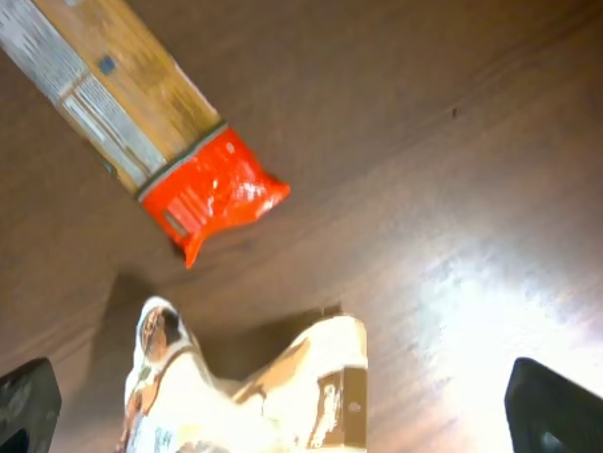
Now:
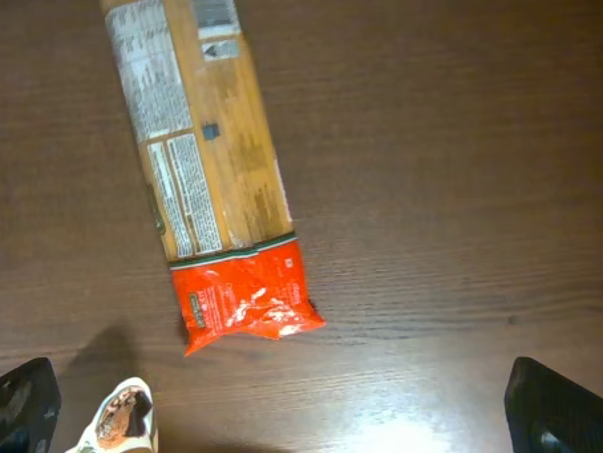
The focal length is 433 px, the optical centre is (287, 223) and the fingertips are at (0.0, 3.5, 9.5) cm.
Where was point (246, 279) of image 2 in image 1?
[199, 177]
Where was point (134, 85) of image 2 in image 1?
[23, 56]
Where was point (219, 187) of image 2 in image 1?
[138, 110]
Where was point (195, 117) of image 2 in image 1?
[87, 59]
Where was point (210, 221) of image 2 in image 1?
[146, 142]
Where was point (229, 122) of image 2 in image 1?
[118, 50]
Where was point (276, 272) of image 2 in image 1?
[222, 159]
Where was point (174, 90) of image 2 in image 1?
[57, 44]
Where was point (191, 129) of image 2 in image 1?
[89, 71]
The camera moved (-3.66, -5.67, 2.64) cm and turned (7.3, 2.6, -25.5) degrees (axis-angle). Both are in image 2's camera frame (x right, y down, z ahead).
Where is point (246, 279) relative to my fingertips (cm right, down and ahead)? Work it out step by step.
Match in image 1: (199, 177)
Lens distortion: small
Without the rotation = (199, 177) rotated by (-7.3, -2.6, 25.5) degrees = (196, 193)
Parallax in y = 193 - 279 = -86 px
Pixels from centre = 193 - 223 = -30 px
Depth = (focal length · move down - pixels from centre · move ahead) / parallax = (433 · (-5.67) - (-30) · 2.64) / (-86) = (-2455.11 - (-79.2)) / (-86) = -2375.91 / (-86) = 27.6 cm
Right of the camera = (x - centre x) · depth / focal length = (246 - 287) · 27.6 / 433 = -2.6 cm
Down from the camera = (y - centre y) · depth / focal length = (279 - 223) · 27.6 / 433 = 3.6 cm
From the fingertips = (right, down, depth) - fingertips = (-2.6, 3.6, 27.6) - (0.0, 3.5, 9.5) = (-2.6, 0.1, 18.1) cm
Between the fingers? no
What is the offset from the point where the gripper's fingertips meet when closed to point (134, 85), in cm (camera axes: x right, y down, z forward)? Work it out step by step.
Match in image 1: (23, 56)
Lens distortion: small
Without the rotation = (23, 56) rotated by (-7.3, -2.6, 25.5) degrees = (95, 15)
Parallax in y = 15 - 85 = -70 px
Pixels from centre = 15 - 223 = -208 px
Depth = (focal length · move down - pixels from centre · move ahead) / parallax = (433 · (-5.67) - (-208) · 2.64) / (-70) = (-2455.11 - (-549.12)) / (-70) = -1905.99 / (-70) = 27.2 cm
Right of the camera = (x - centre x) · depth / focal length = (134 - 287) · 27.2 / 433 = -9.6 cm
Down from the camera = (y - centre y) · depth / focal length = (85 - 223) · 27.2 / 433 = -8.7 cm
From the fingertips = (right, down, depth) - fingertips = (-9.6, -8.7, 27.2) - (0.0, 3.5, 9.5) = (-9.6, -12.2, 17.7) cm
Between the fingers? no
